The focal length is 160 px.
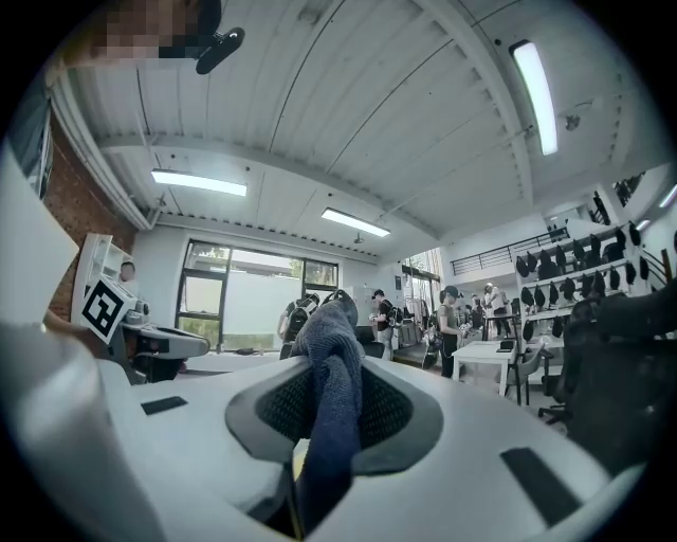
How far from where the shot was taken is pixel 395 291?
4820 mm

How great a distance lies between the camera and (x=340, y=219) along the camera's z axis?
218.5 centimetres

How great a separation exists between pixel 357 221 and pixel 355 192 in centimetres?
42.0

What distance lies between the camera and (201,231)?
2.548 meters

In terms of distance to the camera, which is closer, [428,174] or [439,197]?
[428,174]

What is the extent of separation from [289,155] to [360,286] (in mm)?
2913

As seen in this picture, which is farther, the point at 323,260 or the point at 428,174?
the point at 323,260

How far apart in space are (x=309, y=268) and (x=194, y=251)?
2619mm

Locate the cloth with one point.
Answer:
(328,386)

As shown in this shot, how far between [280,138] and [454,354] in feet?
9.402

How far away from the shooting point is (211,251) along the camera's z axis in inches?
110.39

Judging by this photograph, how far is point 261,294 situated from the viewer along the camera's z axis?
3204mm

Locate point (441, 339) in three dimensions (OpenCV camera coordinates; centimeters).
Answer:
(128.7, 81.8, 172.3)

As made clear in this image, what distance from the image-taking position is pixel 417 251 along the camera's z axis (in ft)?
11.612

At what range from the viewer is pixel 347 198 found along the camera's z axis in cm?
203.7

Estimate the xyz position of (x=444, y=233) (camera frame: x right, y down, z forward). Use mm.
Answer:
(2238, -866, 2967)

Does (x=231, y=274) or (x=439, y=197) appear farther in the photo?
(x=231, y=274)

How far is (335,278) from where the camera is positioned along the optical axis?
416.8 cm
